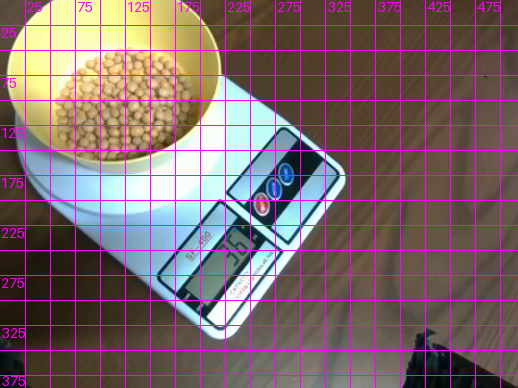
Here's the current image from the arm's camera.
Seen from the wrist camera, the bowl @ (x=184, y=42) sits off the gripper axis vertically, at 58 mm up.
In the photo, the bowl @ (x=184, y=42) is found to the left of the gripper.
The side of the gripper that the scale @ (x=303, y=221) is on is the right.
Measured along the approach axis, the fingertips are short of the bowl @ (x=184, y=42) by 216 mm.
